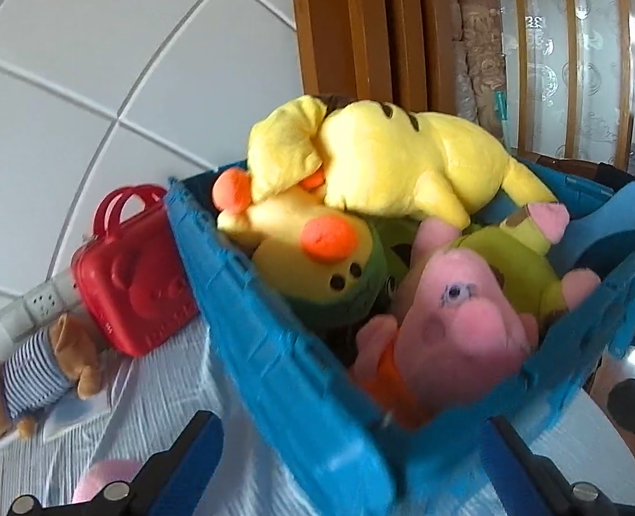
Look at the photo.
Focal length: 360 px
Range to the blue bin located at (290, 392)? 15.7 cm
